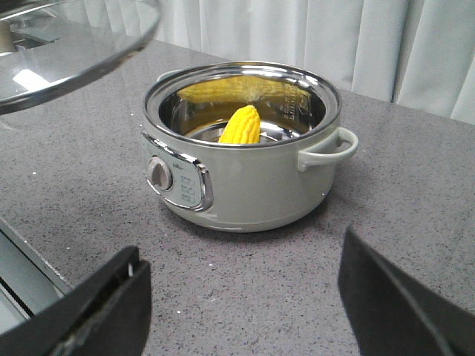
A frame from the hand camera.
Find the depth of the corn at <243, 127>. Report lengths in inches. 18.7
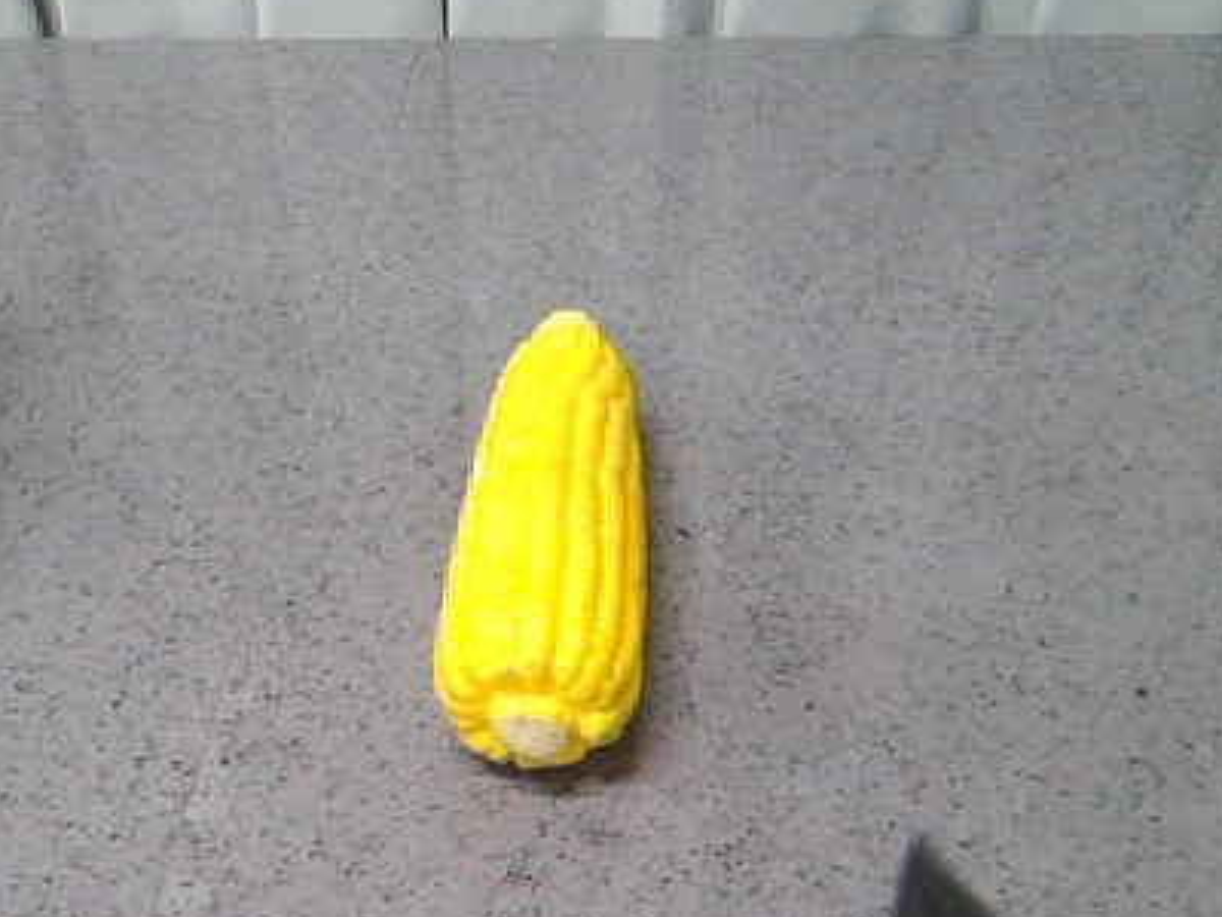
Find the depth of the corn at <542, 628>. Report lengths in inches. 13.8
